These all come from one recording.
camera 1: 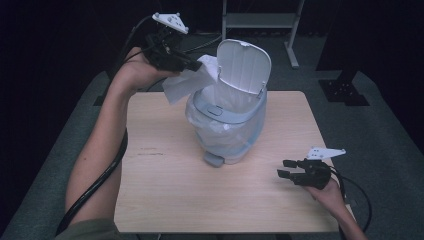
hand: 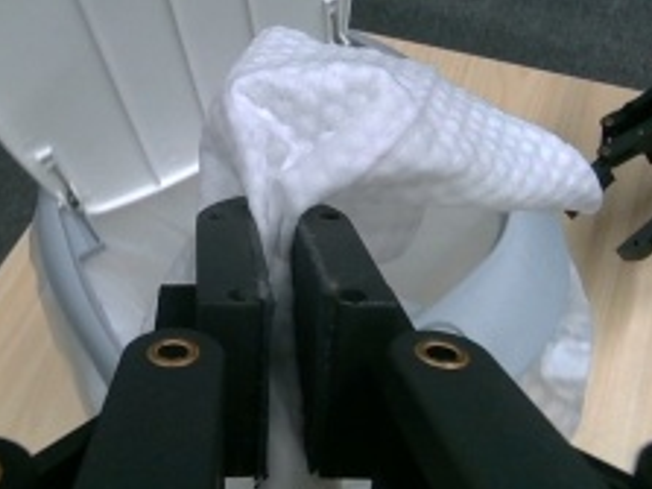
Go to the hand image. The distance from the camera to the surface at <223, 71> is 273 millimeters.
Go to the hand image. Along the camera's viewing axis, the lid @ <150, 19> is 231 millimeters out.
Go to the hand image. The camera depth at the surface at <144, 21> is 230 millimeters.
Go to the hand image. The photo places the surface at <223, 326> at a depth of 78 millimeters.
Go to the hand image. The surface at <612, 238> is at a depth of 533 millimeters.
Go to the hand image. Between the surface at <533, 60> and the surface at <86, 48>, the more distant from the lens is the surface at <533, 60>.
